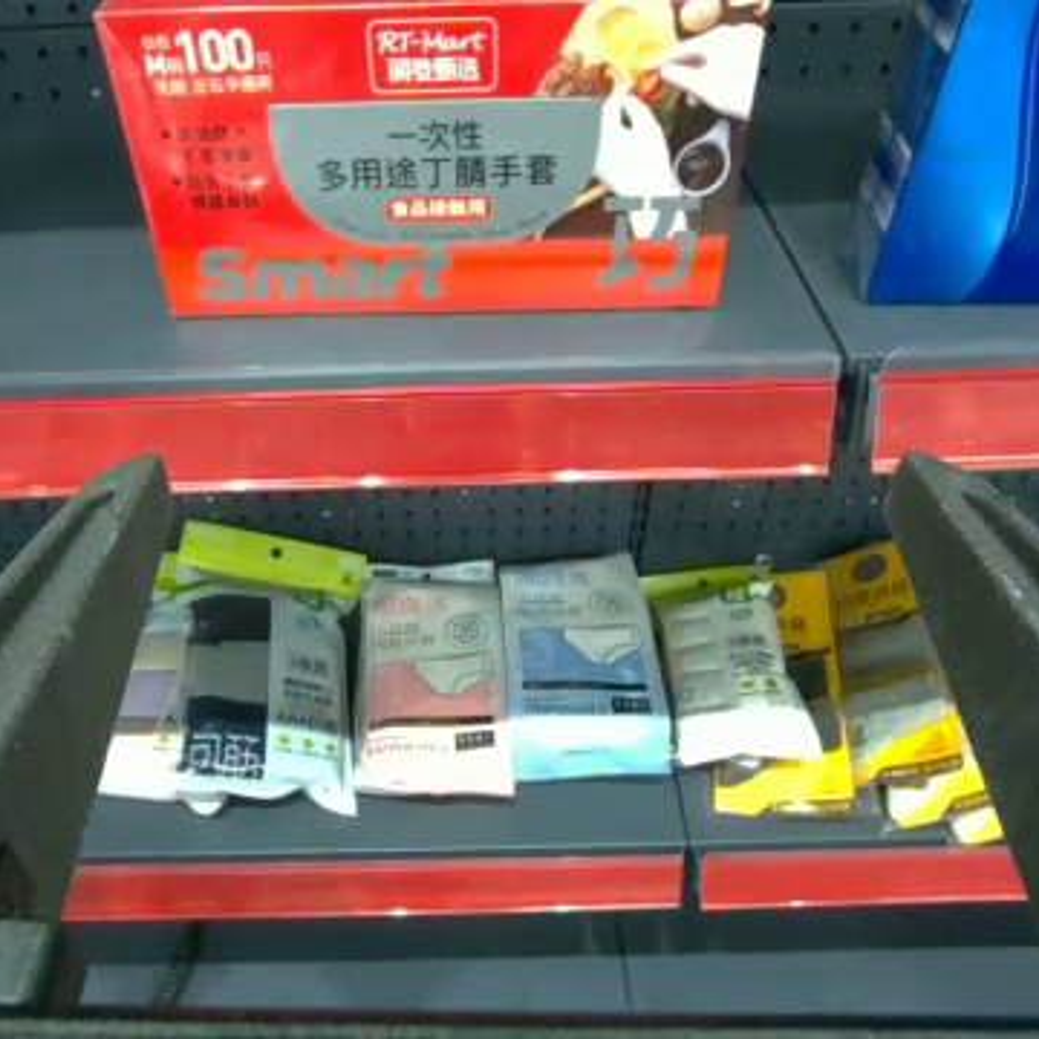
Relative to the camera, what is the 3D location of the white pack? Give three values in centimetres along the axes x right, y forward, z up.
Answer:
[-1.8, 74.1, -13.6]
